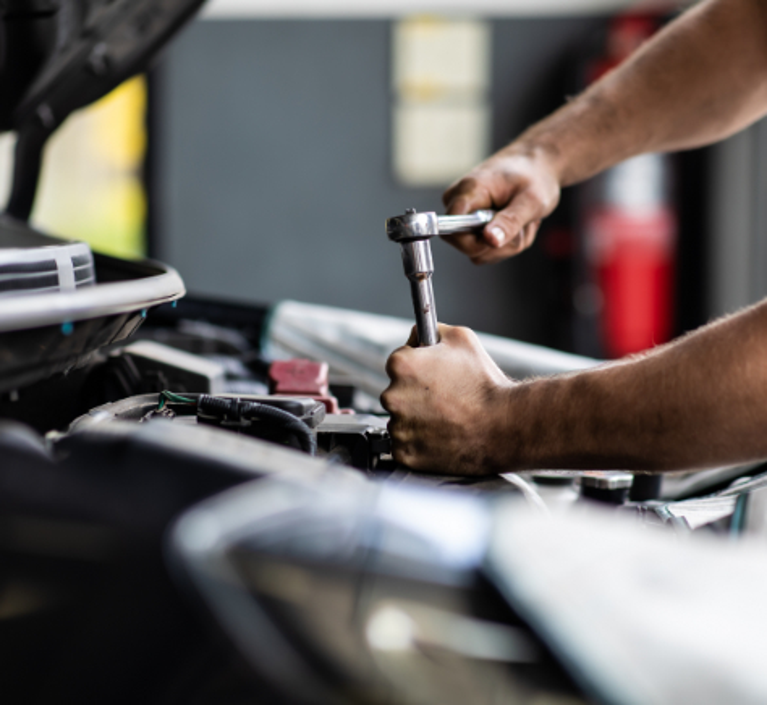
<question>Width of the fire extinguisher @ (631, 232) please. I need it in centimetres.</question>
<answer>17.7 centimeters</answer>
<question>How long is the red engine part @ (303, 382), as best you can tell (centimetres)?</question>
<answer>6.8 centimeters</answer>
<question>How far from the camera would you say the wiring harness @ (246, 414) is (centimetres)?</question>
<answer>82.9 centimeters</answer>
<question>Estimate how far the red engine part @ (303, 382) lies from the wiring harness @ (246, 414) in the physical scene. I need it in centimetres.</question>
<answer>9.0 centimeters</answer>
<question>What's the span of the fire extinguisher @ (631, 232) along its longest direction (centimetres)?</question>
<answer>63.3 centimeters</answer>
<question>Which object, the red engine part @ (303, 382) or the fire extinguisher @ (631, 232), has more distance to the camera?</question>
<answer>the fire extinguisher</answer>
